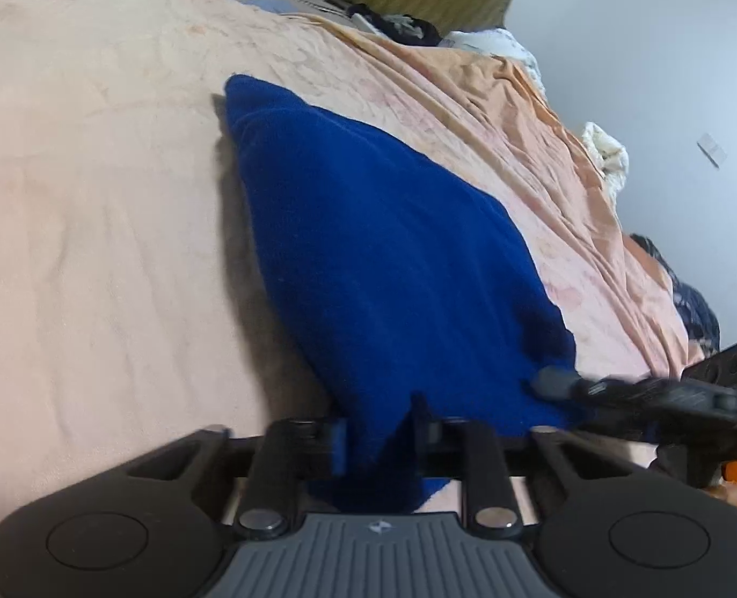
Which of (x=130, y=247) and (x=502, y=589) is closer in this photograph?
(x=502, y=589)

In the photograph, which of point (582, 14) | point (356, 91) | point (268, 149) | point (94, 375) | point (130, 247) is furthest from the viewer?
point (582, 14)

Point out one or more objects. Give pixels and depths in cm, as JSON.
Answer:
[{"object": "dark blue fleece garment", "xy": [384, 248], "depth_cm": 15.7}, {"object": "peach bedspread", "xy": [88, 216], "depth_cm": 13.9}]

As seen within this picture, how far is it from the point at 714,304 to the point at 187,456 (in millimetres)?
2237

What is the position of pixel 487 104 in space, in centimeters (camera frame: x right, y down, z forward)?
(21.3, -35.3, 64.5)

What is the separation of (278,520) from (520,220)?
1.471 feet

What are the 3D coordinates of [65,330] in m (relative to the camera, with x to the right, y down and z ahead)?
(-0.106, 0.011, 0.110)

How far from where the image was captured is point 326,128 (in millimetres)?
178

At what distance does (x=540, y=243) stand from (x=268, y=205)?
0.36 m

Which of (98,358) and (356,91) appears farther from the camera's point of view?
(356,91)

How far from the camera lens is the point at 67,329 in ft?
0.36

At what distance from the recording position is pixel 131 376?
0.388 feet

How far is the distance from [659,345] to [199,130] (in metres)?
0.65

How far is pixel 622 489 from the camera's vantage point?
5.9 centimetres

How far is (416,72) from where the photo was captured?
546mm

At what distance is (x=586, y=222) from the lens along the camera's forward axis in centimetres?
64.1

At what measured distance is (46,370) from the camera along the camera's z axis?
99 mm

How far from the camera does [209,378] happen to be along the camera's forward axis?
0.14 meters
